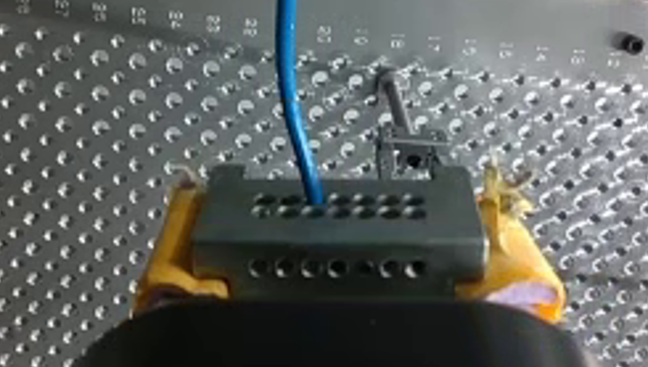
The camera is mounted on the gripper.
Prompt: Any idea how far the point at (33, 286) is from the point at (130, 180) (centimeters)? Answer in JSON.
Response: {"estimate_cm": 9.4}

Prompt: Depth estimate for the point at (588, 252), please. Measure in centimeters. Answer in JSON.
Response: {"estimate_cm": 47.7}

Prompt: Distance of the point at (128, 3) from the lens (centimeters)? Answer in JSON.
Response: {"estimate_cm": 42.0}

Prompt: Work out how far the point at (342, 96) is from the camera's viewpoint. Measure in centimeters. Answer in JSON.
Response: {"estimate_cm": 44.0}

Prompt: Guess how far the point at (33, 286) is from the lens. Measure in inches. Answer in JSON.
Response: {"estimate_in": 19.1}

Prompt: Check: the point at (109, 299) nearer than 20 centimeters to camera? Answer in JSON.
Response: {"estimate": false}

